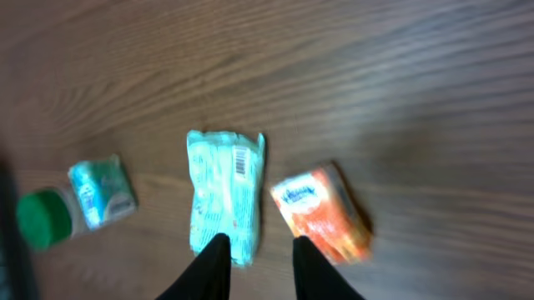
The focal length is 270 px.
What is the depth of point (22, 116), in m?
0.45
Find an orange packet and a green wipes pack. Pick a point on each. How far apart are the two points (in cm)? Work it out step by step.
Orange packet: pixel (310, 195), depth ≈ 20.7 cm
Green wipes pack: pixel (225, 155), depth ≈ 24.8 cm
Offset in the image plane ≈ 7.7 cm
Depth offset = 24.8 - 20.7 = 4.1 cm
Distance = √(offset in the image plane² + depth offset²) = √(7.7² + 4.1²) = 8.7 cm
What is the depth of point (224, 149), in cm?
24.7
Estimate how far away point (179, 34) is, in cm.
27.2
